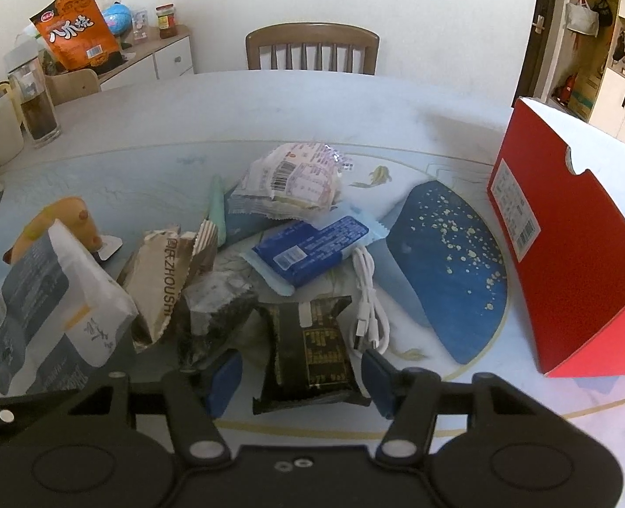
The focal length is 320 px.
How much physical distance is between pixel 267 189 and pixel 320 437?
0.539ft

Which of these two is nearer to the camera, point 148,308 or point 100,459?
point 100,459

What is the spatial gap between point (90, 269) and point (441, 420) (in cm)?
19.6

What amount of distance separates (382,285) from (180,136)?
12.10 inches

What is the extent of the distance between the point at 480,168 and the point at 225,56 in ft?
3.658

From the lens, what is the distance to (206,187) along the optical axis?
288mm

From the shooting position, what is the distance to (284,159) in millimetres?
239

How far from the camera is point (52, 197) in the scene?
0.965 feet

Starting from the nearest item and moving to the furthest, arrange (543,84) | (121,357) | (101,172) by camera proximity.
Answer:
(121,357) < (101,172) < (543,84)

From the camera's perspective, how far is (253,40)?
2.962 feet

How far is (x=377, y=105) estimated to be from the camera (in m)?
0.435

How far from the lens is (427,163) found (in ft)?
1.084

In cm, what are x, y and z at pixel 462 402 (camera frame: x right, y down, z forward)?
(4.3, 4.1, 7.9)

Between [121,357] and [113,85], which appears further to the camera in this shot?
[113,85]

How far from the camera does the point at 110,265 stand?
22.3cm

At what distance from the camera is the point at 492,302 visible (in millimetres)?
208

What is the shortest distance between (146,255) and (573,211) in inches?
10.39

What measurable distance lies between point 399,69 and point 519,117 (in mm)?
1030

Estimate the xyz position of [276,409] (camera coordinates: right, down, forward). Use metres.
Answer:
(-0.015, 0.066, 0.128)

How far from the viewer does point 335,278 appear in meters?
0.219

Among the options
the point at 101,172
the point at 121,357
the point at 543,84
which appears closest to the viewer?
the point at 121,357

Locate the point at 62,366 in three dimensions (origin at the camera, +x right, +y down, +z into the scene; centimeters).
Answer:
(-12.2, 5.2, 11.7)

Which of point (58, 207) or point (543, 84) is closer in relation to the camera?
point (58, 207)
